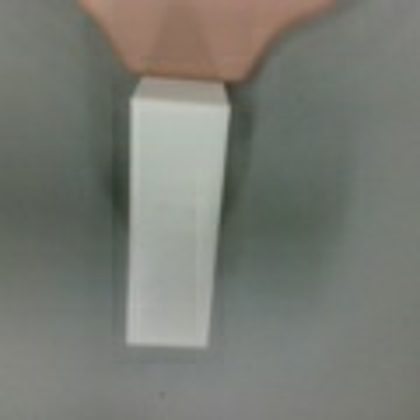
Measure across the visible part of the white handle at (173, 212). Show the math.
Real size ≈ 1.8 cm
Edge pixels: (132, 211), (219, 215)
Apparent size = √((219 − 132)² + (215 − 211)²) = 87 px
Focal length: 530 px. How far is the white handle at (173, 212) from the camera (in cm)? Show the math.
Distance from the camera = focal length × real size / apparent size = 530 × 1.8 / 87 = 11.0 cm
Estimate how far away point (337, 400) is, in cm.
18.4
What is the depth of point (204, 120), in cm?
10.4
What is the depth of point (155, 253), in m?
0.116
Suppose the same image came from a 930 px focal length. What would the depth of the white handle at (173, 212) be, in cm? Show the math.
Distance from the camera = focal length × real size / apparent size = 930 × 1.8 / 87 = 19.2 cm
